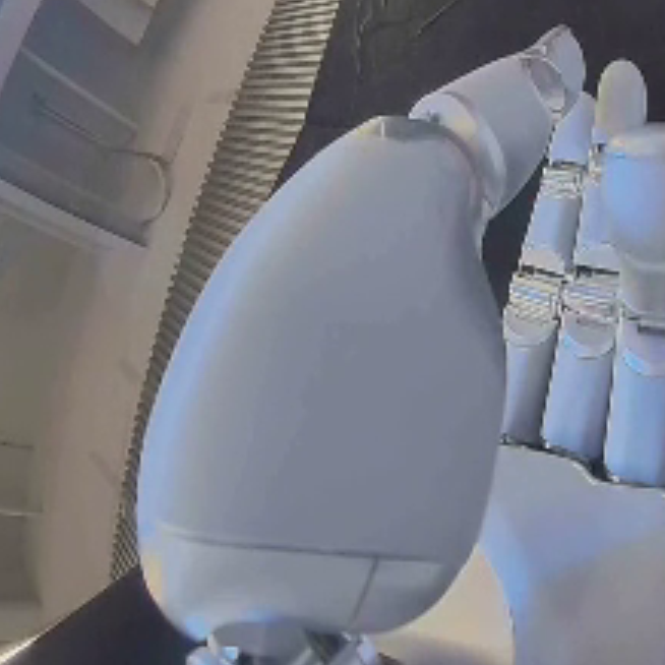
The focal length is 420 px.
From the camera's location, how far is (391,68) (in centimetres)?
96.0

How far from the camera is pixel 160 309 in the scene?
163.7 cm

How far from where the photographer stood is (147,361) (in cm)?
166.2

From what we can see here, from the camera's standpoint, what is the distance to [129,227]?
1.73m

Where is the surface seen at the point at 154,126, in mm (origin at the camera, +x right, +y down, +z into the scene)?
(-805, -651, 1667)

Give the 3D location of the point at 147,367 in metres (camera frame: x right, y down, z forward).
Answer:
(-0.744, 0.136, 1.661)

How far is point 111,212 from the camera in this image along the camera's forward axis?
171.1cm

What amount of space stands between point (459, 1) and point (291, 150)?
584 mm

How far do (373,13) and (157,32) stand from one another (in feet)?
3.67

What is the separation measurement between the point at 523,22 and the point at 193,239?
1.26 metres

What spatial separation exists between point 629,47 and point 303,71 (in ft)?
3.19

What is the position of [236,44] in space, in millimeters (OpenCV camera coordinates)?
(-456, -928, 1579)

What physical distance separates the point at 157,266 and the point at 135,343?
262mm

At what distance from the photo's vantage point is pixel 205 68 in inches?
63.33

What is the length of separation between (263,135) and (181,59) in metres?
0.67

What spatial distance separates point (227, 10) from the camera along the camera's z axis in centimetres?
157.5

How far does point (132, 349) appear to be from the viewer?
1.69 meters

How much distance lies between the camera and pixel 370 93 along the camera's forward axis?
3.264 ft
